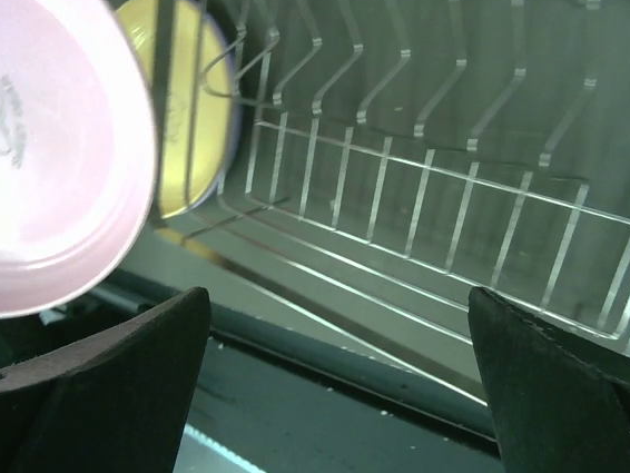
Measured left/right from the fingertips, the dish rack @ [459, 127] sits 76 mm right.
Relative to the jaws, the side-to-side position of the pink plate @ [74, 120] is 129 mm left.
